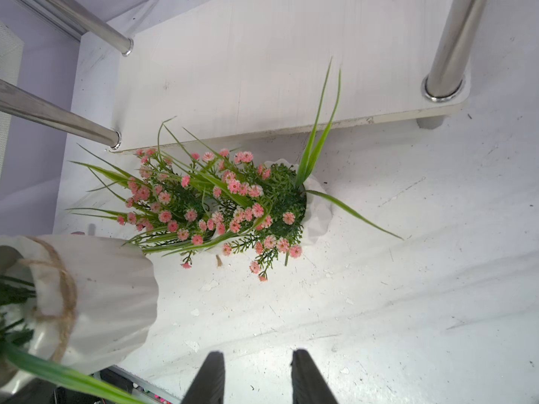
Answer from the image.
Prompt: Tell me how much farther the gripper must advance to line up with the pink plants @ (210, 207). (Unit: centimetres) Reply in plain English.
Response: 15.7 centimeters from the fingertips.

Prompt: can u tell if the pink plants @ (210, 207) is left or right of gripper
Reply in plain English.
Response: Pretty sure it's left.

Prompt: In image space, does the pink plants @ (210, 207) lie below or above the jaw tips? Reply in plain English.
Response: In the image, the pink plants @ (210, 207) is above the jaw tips.

